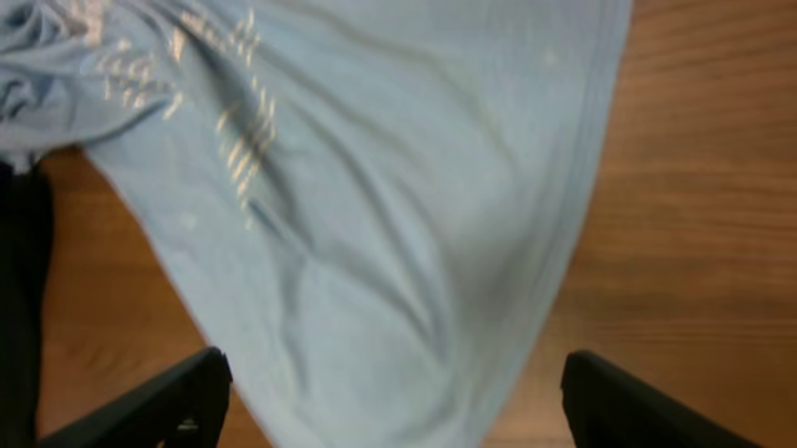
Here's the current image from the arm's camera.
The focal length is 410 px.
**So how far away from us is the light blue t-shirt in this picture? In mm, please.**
286 mm

